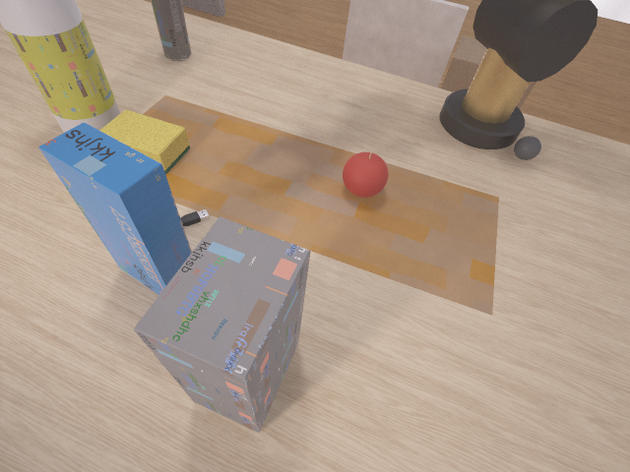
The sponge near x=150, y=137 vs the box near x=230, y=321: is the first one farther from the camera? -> yes
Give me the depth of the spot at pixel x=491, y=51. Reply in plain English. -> The spot at pixel x=491, y=51 sits about 21.4 inches away.
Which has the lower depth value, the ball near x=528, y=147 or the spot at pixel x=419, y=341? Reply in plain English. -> The spot at pixel x=419, y=341, I think.
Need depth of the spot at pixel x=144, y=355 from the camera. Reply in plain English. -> I'd estimate 14.1 inches.
